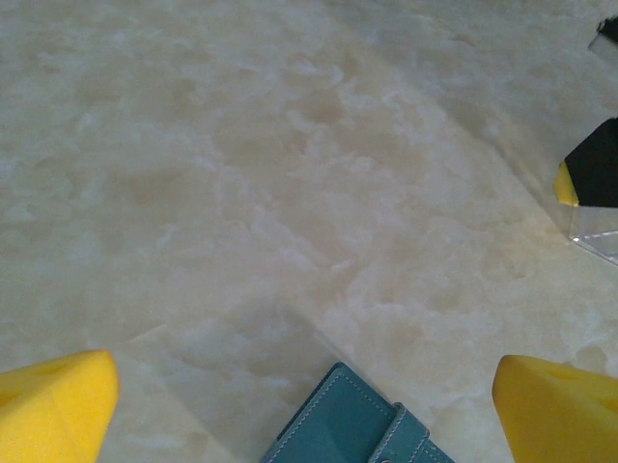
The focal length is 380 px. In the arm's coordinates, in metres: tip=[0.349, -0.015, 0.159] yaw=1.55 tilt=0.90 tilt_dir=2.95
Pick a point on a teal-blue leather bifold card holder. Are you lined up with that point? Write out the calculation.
Teal-blue leather bifold card holder: at (346, 423)
Going straight down, the gripper lands at: (255, 391)
Offset right in the picture ≈ 0.050 m
Offset up in the picture ≈ -0.017 m
Picture right, in the arm's axes = (cos(yaw), sin(yaw)) = (cos(1.55), sin(1.55)) = (0.021, 1.000)
Picture up, in the arm's axes = (-sin(yaw), cos(yaw)) = (-1.000, 0.021)
Move = offset right × picture right + offset up × picture up = 0.050 × (0.021, 1.000) + (-0.017) × (-1.000, 0.021) = (0.018, 0.050) m
Target = tip + move = (0.349, -0.015) + (0.018, 0.050) = (0.367, 0.035) m
Length of the move = √(0.018² + 0.050²) = 0.053 m
Lined up (within 0.02 m)? 0.053 ≥ 0.02, so no
